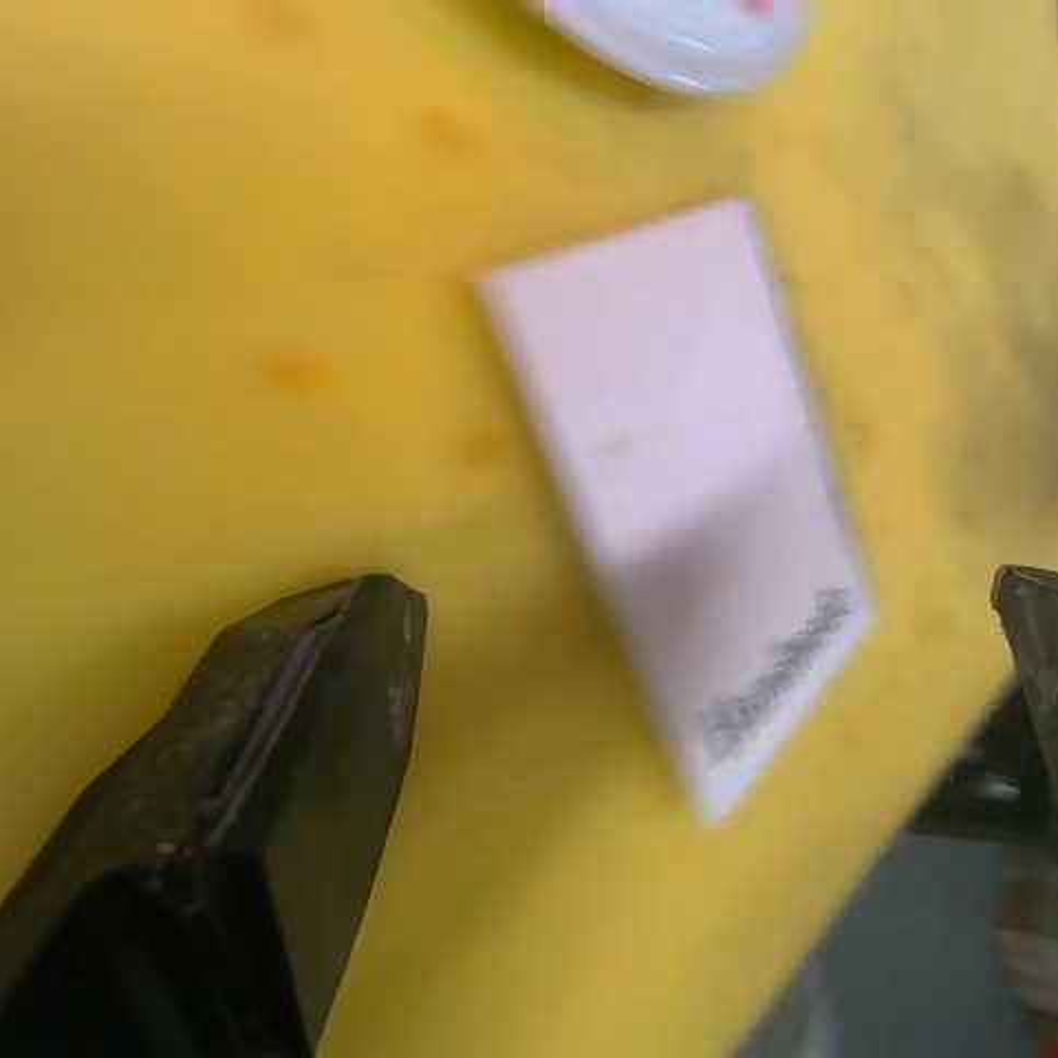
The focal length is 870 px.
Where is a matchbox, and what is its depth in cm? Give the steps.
Position in the image: (677, 472)
Edge pixels: (611, 238), (795, 729)
Size in pixels = √((795 − 611)² + (729 − 238)²) = 524 px
Real size ≈ 8.0 cm
Depth = focal length × real size / size in pixels = 870 × 8.0 / 524 = 13.3 cm
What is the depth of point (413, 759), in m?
0.09
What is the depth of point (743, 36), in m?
0.13
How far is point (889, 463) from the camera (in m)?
0.18
